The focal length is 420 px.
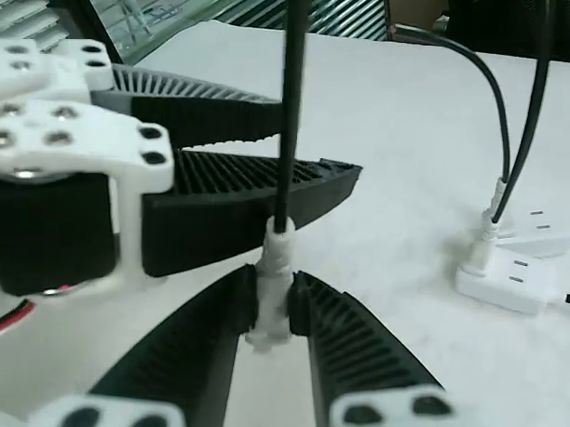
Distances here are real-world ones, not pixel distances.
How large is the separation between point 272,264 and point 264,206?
0.018 meters

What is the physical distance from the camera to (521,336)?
23.9 centimetres

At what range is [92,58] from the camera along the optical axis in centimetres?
12.7

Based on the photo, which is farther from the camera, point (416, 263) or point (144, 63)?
point (144, 63)

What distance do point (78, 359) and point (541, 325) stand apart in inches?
11.85

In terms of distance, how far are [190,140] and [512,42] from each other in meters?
0.658

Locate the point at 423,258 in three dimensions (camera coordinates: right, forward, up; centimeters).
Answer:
(9.4, 29.1, -3.0)

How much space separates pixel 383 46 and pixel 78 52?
1.496 ft

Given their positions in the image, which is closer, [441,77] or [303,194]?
[303,194]

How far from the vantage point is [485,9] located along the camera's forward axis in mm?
639

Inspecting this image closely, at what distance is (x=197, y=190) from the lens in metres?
0.110

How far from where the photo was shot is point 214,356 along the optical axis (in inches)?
3.71

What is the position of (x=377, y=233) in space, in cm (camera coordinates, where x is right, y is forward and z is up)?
(6.9, 31.6, -1.5)

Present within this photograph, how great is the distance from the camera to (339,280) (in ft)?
0.975

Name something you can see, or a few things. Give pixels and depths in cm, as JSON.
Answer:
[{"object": "white two-prong plug", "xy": [271, 274], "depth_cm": 12.4}]

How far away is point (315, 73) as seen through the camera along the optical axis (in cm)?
51.5

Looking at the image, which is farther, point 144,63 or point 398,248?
point 144,63

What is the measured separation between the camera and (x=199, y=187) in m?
0.110
